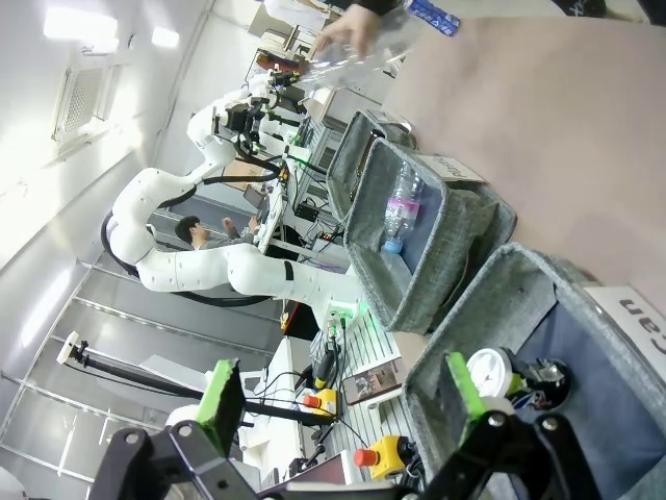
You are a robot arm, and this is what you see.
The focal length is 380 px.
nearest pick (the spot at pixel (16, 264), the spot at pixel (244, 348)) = The spot at pixel (16, 264)
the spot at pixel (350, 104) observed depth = 2.71 meters
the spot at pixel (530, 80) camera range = 0.46 meters
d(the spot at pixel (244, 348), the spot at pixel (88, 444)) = 2.24 meters
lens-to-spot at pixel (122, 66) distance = 3.02 meters
